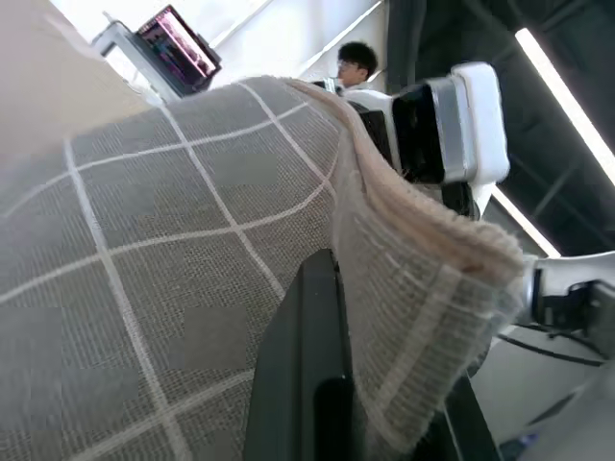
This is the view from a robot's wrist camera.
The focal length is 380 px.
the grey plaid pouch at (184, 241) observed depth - 109 mm
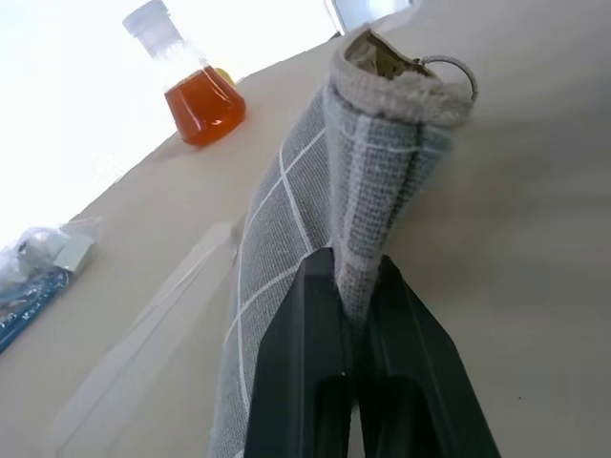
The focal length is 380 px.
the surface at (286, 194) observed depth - 124 mm
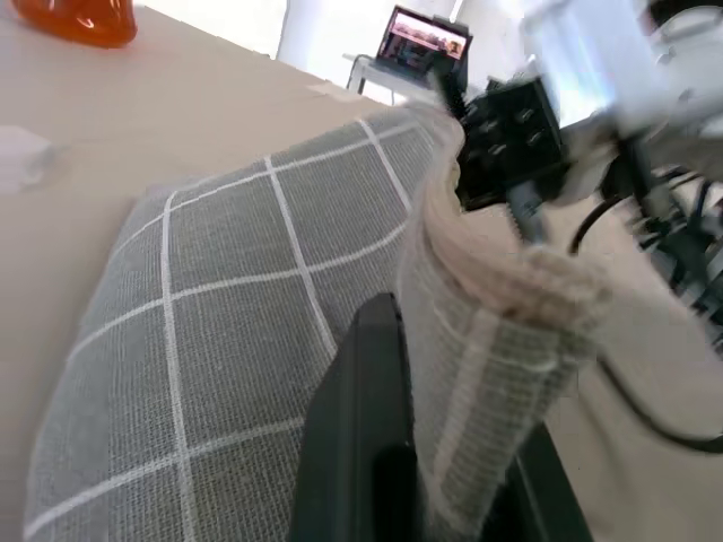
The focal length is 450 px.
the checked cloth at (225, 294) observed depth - 109 mm
